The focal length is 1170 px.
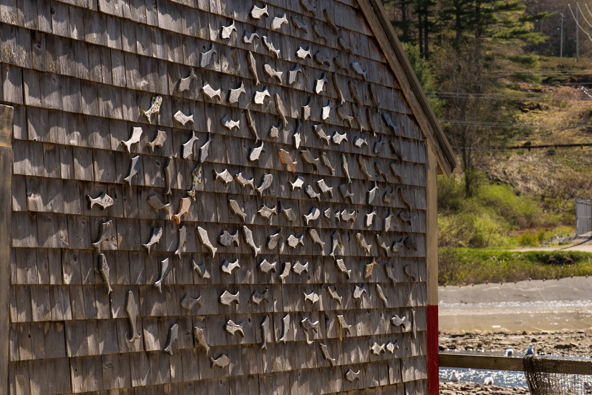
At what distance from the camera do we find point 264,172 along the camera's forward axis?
8555 mm

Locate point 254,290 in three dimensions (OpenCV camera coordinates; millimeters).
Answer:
(-299, 659, 8312)

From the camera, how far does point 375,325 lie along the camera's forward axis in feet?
33.3

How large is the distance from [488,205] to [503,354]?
3359 centimetres

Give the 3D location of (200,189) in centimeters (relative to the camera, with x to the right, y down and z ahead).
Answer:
(-63, -5, 769)

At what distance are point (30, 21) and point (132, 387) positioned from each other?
2221mm

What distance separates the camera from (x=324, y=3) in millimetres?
9664

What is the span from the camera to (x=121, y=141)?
6875 mm

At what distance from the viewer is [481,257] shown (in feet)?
133

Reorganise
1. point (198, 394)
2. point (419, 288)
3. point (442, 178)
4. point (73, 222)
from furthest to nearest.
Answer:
point (442, 178) → point (419, 288) → point (198, 394) → point (73, 222)

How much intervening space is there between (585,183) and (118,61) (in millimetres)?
59779

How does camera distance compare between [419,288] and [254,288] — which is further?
[419,288]

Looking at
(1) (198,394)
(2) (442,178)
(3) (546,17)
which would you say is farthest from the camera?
(3) (546,17)

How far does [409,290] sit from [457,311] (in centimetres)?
2217

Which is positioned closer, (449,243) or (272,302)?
(272,302)

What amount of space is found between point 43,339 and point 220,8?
9.65ft

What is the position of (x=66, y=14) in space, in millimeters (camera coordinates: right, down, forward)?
(-1268, -1008, 6437)

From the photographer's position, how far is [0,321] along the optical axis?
5723 mm

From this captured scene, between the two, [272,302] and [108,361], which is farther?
[272,302]

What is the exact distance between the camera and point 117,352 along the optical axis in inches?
264

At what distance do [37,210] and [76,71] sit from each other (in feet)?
2.90

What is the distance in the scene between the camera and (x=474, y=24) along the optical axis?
243 feet

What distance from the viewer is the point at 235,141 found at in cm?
816
